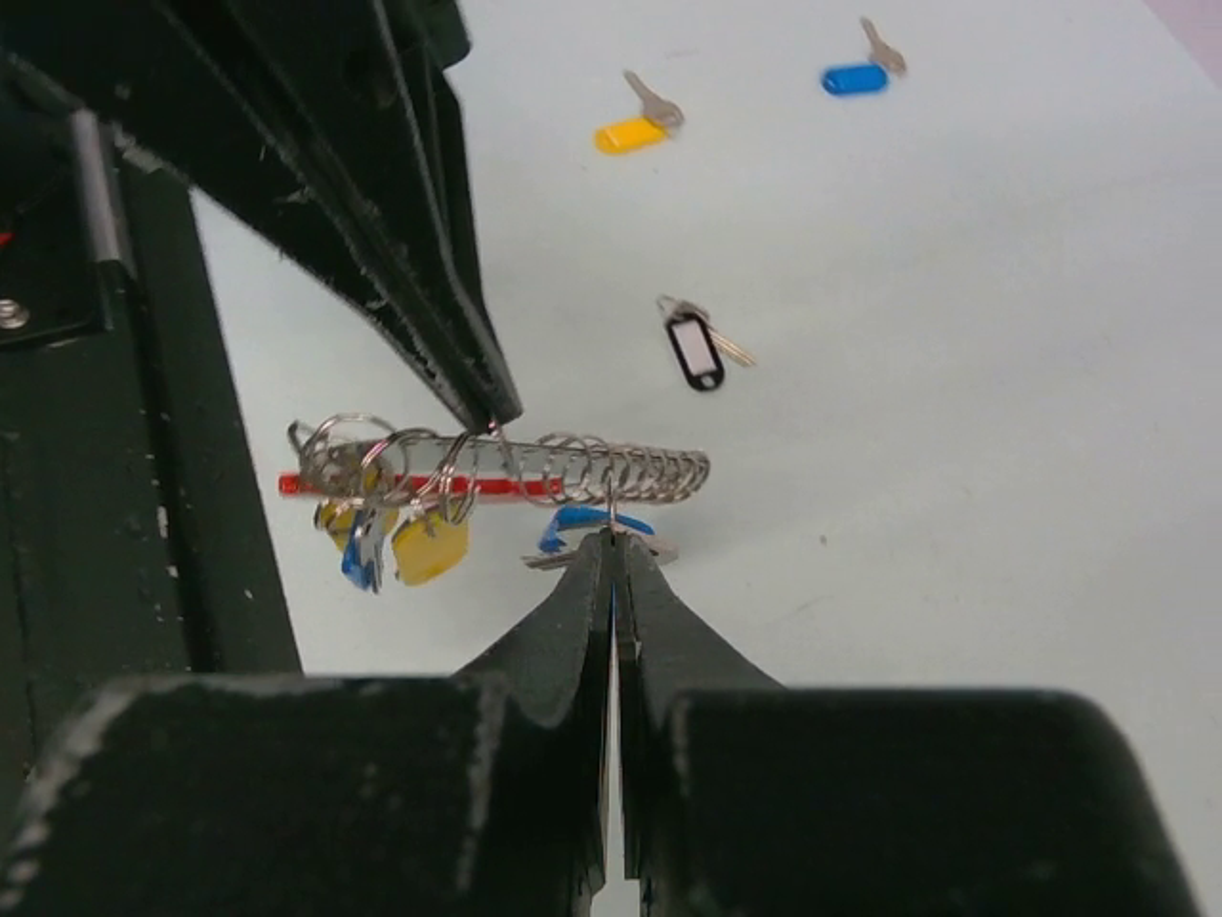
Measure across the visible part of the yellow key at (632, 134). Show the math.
True size ≈ 4.1 cm
Opposite edges: (597, 144), (660, 127)
Size in pixels = sqrt((660 - 597)^2 + (144 - 127)^2) = 65 px
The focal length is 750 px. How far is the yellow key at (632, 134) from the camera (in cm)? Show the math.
Depth = focal length * true size / size in pixels = 750 * 4.1 / 65 = 47.3 cm
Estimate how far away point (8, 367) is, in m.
0.353
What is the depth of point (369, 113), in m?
0.120
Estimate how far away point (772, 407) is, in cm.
39.5
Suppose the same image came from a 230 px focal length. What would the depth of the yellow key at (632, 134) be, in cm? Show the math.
Depth = focal length * true size / size in pixels = 230 * 4.1 / 65 = 14.5 cm
